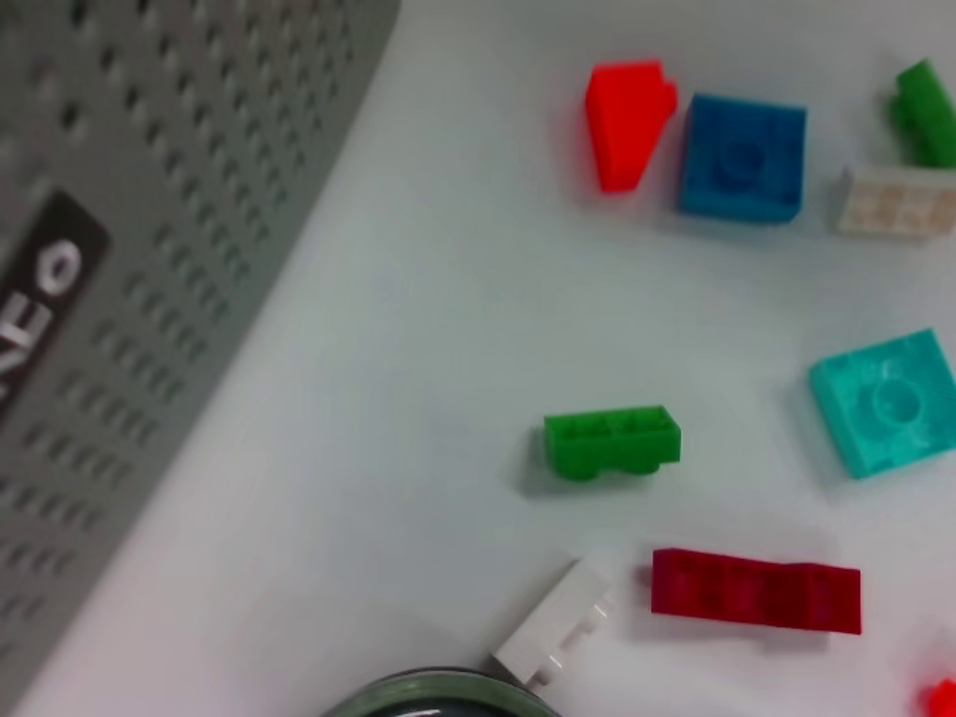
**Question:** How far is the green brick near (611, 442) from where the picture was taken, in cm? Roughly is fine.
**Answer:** 22 cm.

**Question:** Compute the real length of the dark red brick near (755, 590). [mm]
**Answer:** 50 mm.

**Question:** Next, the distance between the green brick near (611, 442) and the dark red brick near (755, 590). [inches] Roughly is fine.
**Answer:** 2 in.

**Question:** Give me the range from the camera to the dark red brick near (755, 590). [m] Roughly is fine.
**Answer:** 0.22 m.

